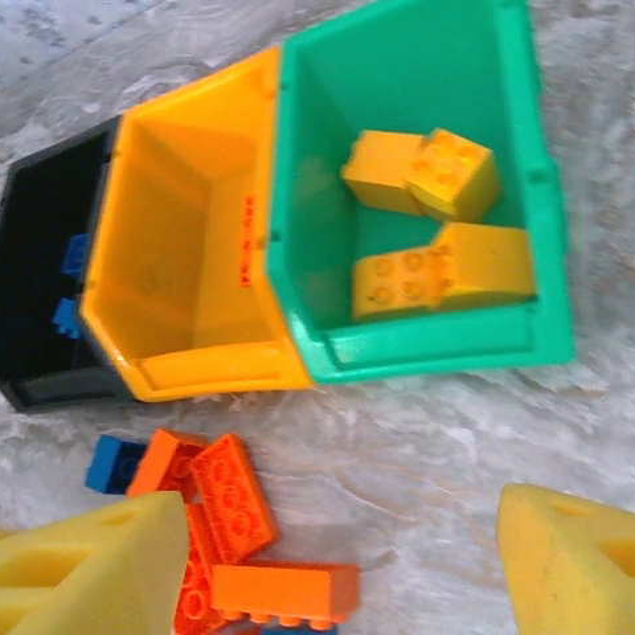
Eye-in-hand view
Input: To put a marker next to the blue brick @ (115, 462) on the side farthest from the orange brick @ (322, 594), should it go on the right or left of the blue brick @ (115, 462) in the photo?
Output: Left.
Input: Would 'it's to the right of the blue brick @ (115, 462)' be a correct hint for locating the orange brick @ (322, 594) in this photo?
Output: Yes.
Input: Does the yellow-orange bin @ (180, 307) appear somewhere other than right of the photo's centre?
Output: Yes.
